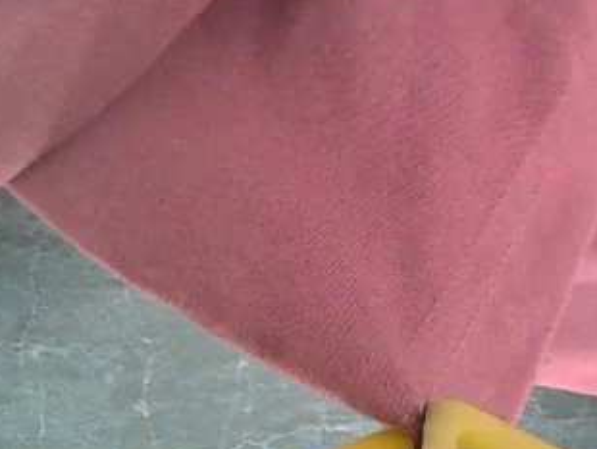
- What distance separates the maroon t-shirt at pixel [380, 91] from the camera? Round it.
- 15 centimeters.
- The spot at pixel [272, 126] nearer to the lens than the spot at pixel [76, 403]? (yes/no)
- Yes.
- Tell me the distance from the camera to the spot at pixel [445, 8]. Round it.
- 16 centimeters.
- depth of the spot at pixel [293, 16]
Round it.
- 16 centimeters.
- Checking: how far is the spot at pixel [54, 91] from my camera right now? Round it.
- 15 centimeters.
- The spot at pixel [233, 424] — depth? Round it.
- 19 centimeters.
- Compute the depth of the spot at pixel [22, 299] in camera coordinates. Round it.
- 17 centimeters.
